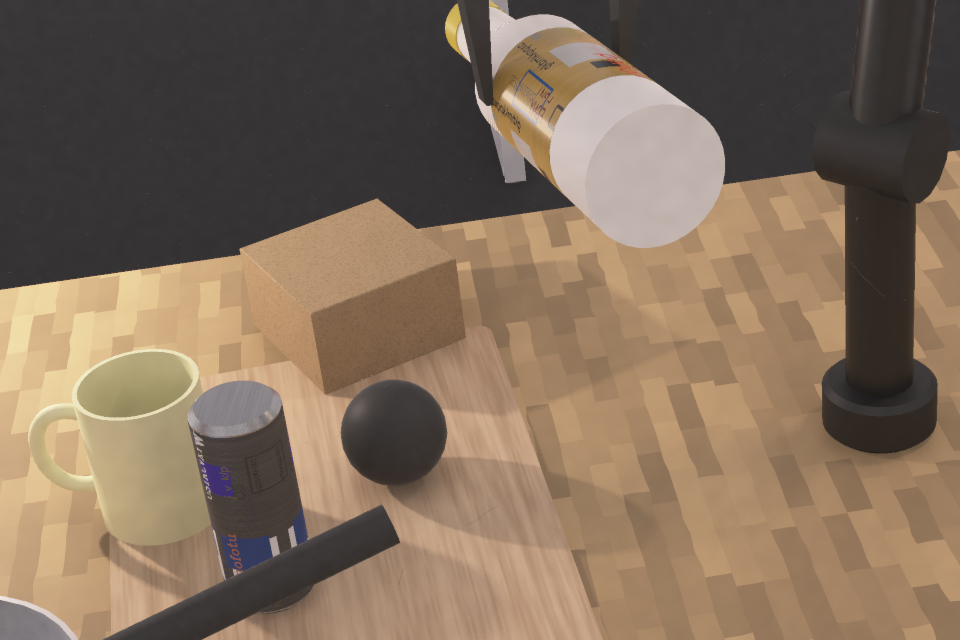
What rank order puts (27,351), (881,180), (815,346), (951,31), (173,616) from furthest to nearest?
(951,31)
(27,351)
(815,346)
(881,180)
(173,616)

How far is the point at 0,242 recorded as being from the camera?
335.9 centimetres

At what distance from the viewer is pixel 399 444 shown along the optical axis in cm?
115.5

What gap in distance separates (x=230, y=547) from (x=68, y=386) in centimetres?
31.6

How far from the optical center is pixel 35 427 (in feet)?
3.829

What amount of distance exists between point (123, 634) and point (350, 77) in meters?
2.932

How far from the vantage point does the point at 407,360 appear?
1.317m

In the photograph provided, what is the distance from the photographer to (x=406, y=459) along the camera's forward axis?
45.63 inches

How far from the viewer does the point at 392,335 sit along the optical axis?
4.269ft

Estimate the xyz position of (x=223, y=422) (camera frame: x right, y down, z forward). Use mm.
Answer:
(-140, 56, 1036)

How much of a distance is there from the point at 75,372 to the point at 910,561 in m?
0.610

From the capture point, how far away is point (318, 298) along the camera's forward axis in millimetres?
1274

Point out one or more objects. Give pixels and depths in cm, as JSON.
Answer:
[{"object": "ball", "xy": [393, 432], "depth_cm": 115.4}, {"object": "box", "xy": [353, 294], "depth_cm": 127.4}]

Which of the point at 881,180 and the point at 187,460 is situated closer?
the point at 881,180

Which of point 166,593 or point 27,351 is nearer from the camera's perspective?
point 166,593

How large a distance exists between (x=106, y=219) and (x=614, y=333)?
2.211 m

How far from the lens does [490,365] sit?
130.3 centimetres

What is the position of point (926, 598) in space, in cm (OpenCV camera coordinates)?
(25.0, 15.6, 105.8)
